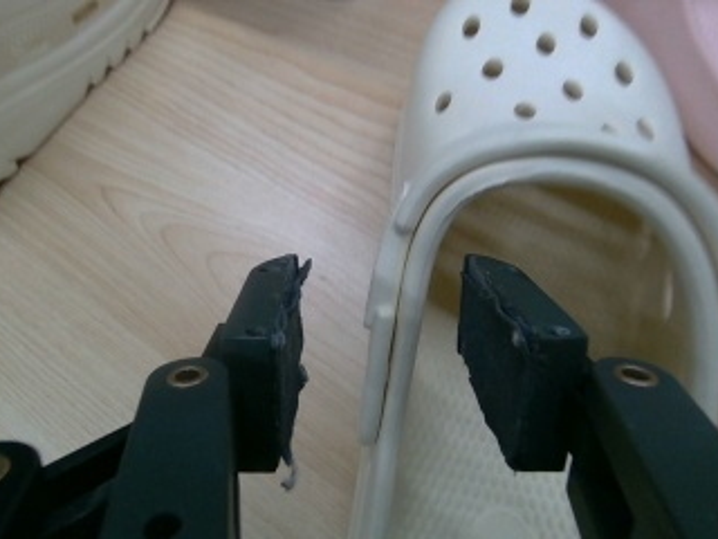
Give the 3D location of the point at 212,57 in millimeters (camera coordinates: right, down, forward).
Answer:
(-84, -121, 273)

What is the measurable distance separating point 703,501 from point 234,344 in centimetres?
6.0

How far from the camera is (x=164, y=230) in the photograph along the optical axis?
23.0cm

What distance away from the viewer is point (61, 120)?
0.865 ft

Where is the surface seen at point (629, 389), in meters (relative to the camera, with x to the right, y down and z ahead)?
(0.037, 0.017, 0.068)

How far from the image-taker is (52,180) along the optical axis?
0.251 m

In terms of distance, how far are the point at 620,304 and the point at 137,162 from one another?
0.233 metres

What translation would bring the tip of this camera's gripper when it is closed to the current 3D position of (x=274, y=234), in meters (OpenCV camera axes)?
(-0.043, -0.024, 0.109)

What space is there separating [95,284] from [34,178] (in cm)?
8.1

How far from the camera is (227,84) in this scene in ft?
0.864

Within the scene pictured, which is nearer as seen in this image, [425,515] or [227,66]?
[425,515]

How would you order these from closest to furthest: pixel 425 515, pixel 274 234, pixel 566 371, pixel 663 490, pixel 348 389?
pixel 663 490
pixel 566 371
pixel 425 515
pixel 348 389
pixel 274 234

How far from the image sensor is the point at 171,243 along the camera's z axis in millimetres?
226

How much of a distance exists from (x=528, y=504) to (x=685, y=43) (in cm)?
19.2

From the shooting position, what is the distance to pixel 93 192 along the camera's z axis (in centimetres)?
24.4

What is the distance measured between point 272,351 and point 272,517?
128 millimetres

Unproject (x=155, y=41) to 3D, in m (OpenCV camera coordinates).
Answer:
(-0.121, -0.136, 0.285)

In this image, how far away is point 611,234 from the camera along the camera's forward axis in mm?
196

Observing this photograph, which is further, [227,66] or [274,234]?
[227,66]

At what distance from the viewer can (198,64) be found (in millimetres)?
272

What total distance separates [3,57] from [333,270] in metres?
0.192

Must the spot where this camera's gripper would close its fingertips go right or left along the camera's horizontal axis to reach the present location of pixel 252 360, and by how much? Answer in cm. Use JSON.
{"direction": "left", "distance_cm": 2.1}

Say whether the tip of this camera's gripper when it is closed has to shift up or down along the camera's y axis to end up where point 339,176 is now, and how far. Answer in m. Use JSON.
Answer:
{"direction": "up", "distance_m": 0.052}

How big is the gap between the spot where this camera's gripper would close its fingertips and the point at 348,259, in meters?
0.101

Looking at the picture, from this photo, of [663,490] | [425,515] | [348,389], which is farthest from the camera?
[348,389]

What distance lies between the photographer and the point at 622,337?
0.182 meters
